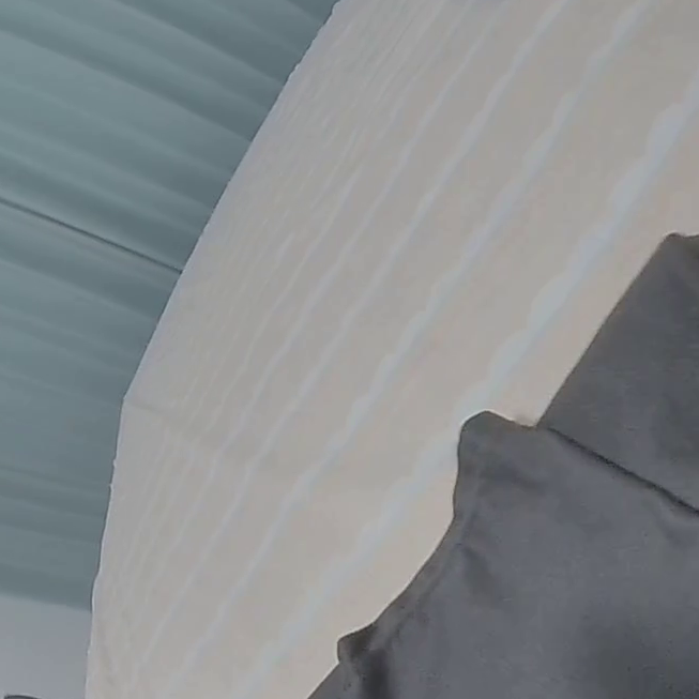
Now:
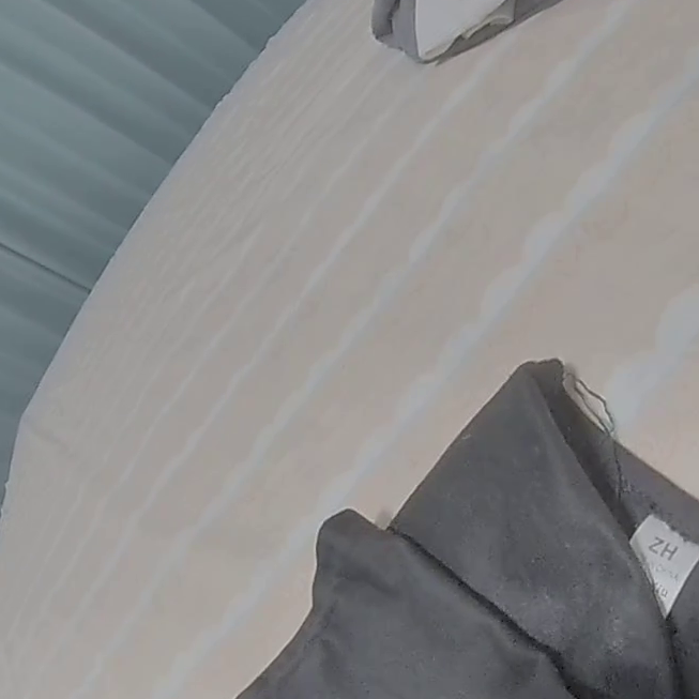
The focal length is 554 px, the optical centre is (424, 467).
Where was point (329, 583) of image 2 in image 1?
[471, 488]
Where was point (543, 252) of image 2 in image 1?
[669, 141]
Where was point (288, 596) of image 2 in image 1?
[426, 511]
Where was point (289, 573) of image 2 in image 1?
[426, 488]
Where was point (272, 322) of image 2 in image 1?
[382, 255]
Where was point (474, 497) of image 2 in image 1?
[629, 379]
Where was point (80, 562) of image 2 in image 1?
[197, 516]
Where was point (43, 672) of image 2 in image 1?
[162, 627]
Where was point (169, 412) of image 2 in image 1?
[280, 359]
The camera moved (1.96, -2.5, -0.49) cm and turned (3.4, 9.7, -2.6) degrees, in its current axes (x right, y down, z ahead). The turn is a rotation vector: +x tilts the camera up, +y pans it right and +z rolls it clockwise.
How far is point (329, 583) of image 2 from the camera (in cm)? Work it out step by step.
Same point in image 1: (471, 488)
Lens distortion: small
Corrected for the turn = (471, 488) rotated by (-3.4, -9.7, 2.6) degrees = (375, 521)
Parallax in y = 521 − 583 = -62 px
Pixels from centre = 521 − 467 = 54 px
Depth = (focal length × move down − pixels from centre × move ahead) ÷ parallax = (554 × (-2.5) − 54 × (-0.49)) ÷ (-62) = (-1385 − (-26.46)) ÷ (-62) = -1358.54 ÷ (-62) = 21.9 cm
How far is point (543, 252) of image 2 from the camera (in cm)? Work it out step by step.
Same point in image 1: (669, 141)
Lens distortion: too large to triangulate
Depth by eye ≈ 21.5 cm
